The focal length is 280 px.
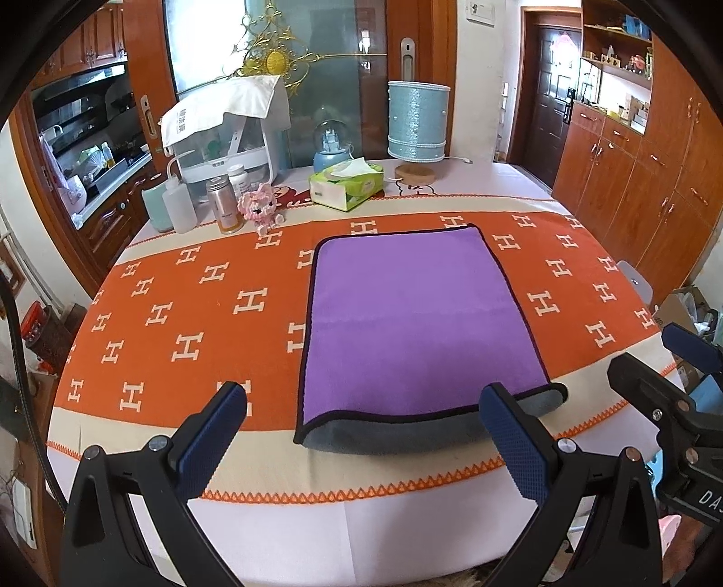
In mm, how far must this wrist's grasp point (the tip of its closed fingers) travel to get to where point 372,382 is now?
167

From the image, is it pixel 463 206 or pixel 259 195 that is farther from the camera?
pixel 463 206

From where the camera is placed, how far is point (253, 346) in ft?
1.084

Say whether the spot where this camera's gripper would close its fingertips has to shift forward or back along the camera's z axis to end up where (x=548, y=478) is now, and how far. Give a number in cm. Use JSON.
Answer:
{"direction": "back", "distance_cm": 7.6}

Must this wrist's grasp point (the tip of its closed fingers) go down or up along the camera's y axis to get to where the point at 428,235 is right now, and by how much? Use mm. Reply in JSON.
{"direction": "up", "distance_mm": 155}

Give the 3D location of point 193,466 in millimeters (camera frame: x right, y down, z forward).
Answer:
(-51, 49, 63)

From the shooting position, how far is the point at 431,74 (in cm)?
54.3

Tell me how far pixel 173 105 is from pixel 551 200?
108.7cm

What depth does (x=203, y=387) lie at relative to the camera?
29.1cm

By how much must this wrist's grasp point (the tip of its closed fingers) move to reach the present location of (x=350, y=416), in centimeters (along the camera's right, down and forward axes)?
(-0.8, 6.7, 11.1)

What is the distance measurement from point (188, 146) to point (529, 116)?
341.5cm

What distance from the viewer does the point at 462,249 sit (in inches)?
16.81

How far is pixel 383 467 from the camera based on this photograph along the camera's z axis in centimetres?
23.4

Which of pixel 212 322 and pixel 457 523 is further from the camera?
pixel 212 322

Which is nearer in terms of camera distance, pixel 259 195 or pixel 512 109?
pixel 259 195

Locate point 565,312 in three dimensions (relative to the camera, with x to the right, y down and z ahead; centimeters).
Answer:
(31.5, 1.0, 34.0)

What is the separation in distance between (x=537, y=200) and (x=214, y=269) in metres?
0.750

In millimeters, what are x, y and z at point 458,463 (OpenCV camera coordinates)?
(97, 155, 229)

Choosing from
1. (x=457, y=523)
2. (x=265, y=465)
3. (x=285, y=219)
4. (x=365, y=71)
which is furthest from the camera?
(x=365, y=71)

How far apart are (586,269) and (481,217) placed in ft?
0.795

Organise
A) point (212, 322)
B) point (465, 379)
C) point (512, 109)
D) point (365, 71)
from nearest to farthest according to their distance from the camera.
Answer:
point (465, 379), point (212, 322), point (365, 71), point (512, 109)

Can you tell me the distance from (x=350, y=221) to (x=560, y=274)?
1.306 ft

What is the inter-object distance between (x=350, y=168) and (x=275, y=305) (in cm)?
33.4

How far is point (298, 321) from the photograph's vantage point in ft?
1.159

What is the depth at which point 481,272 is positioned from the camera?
1.285 feet

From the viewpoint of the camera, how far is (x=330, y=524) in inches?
7.76

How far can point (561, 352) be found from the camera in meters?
0.298
